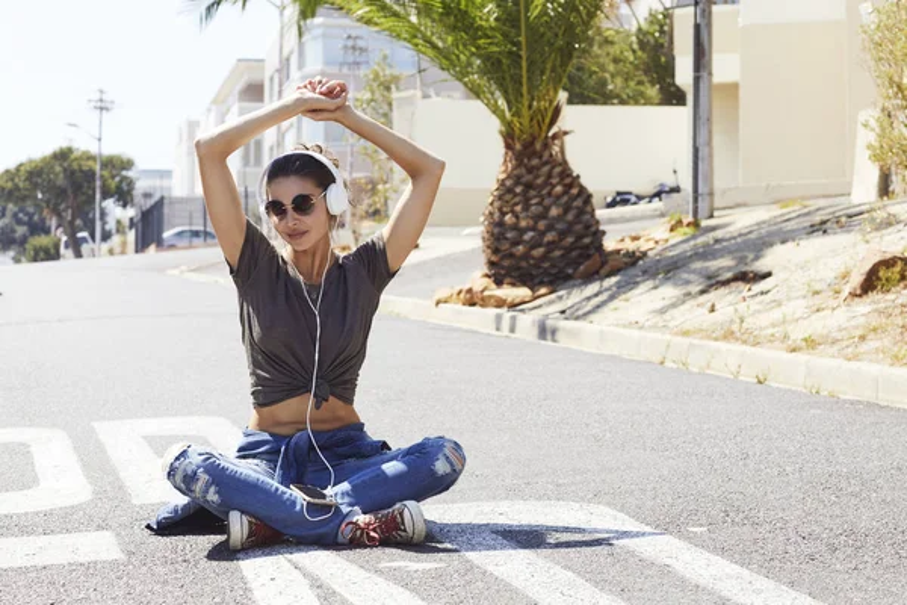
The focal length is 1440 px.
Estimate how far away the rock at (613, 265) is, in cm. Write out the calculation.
Endpoints: (600, 268), (624, 268)
True span ≈ 26.8 cm
Span in the image = 624 - 600 = 24 px
Distance from the camera = focal length * true span / span in the image = 1440 * 26.8 / 24 = 1608.0 cm
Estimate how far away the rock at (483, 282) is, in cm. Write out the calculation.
Endpoints: (470, 287), (497, 287)
True span ≈ 30.9 cm
Span in the image = 497 - 470 = 27 px
Distance from the camera = focal length * true span / span in the image = 1440 * 30.9 / 27 = 1648.0 cm
